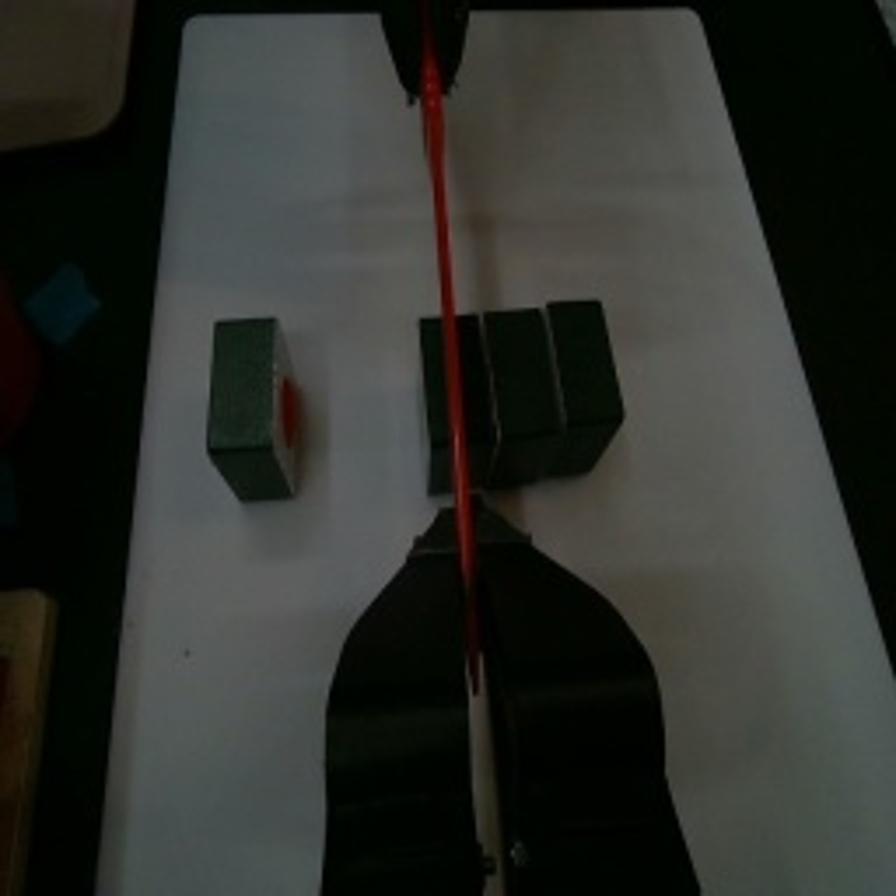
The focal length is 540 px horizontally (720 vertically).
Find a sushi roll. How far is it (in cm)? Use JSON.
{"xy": [530, 386], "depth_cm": 16.4}
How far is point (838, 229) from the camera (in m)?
0.232
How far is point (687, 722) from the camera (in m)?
0.175
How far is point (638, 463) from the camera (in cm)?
19.9
